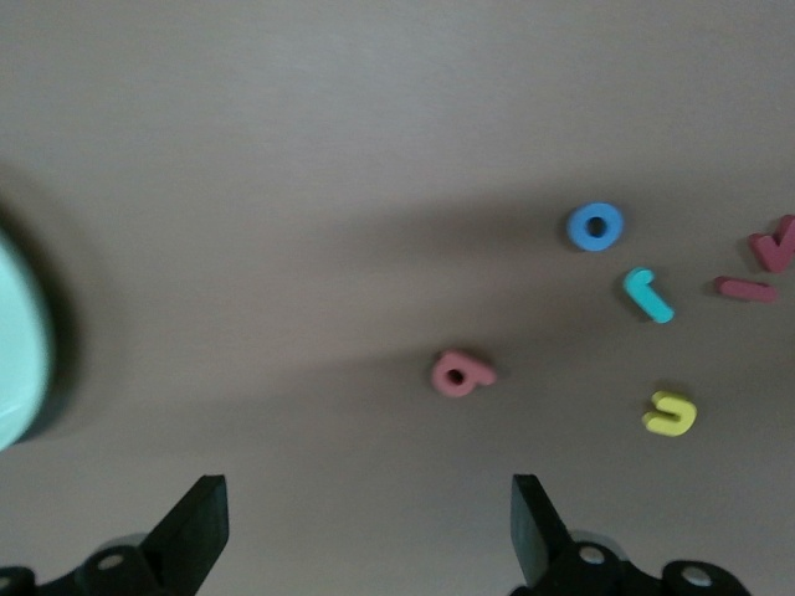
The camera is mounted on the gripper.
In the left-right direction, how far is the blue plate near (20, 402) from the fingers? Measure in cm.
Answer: Maybe 22.5 cm to the left.
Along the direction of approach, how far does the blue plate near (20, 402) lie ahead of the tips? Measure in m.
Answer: 0.129 m in the pointing direction.
